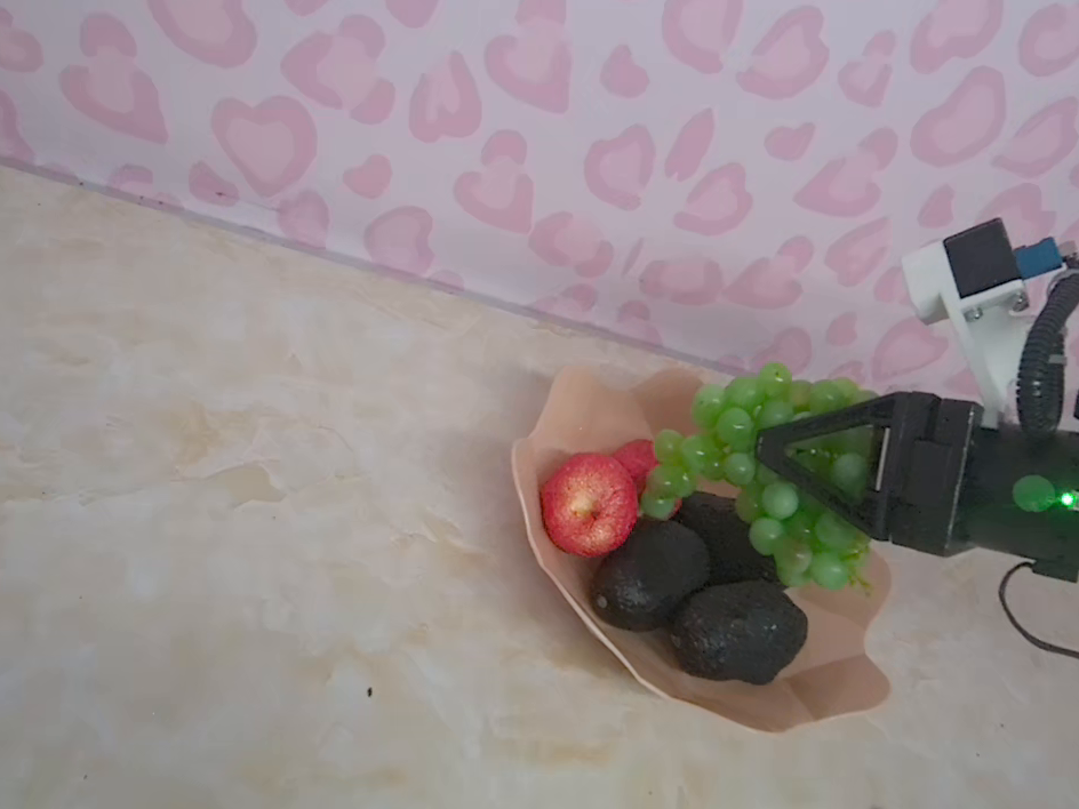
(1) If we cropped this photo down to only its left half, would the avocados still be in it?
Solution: no
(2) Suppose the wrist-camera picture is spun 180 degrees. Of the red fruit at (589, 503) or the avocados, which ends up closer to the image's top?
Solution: the avocados
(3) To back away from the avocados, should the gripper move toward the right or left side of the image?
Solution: left
